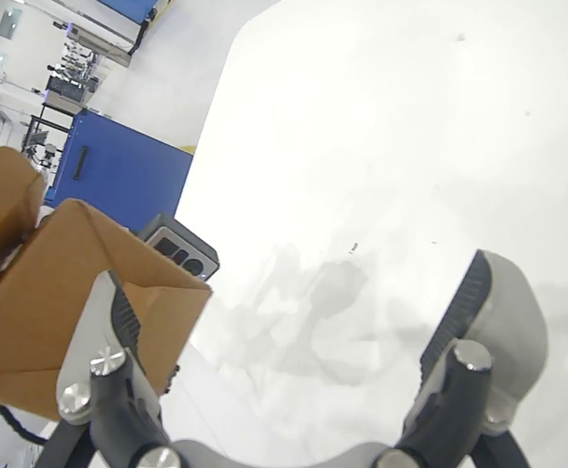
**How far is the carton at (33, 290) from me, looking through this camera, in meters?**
About 0.129 meters from the camera.

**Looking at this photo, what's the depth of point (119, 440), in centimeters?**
Estimated at 6.3 centimeters.

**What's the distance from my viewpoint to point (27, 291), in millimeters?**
127 millimeters from the camera.

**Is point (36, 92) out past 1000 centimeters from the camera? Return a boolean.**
false

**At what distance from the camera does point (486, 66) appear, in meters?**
Looks like 0.274 meters.

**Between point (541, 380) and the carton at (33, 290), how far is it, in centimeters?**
26.6 centimeters or so.

